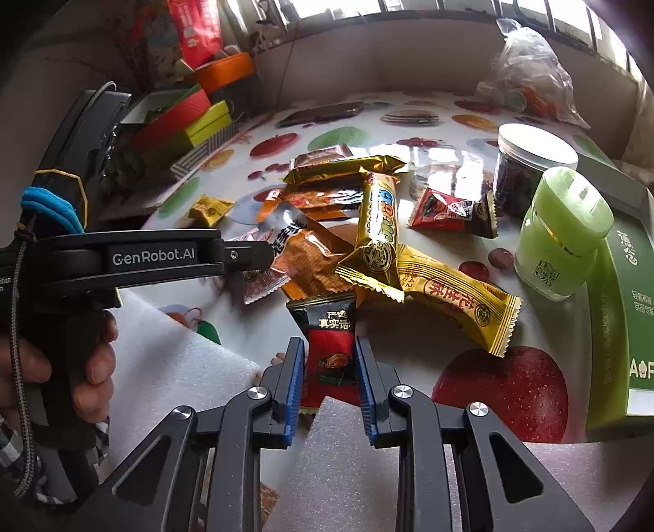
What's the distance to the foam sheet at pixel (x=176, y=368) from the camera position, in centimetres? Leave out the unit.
14.6
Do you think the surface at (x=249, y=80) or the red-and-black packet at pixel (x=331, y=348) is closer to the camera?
red-and-black packet at pixel (x=331, y=348)
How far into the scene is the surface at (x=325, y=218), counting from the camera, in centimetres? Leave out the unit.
20.1
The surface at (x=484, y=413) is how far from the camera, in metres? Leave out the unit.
0.060
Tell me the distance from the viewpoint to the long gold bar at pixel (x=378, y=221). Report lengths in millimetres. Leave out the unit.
141
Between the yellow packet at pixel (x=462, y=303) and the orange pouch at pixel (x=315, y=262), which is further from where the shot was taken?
orange pouch
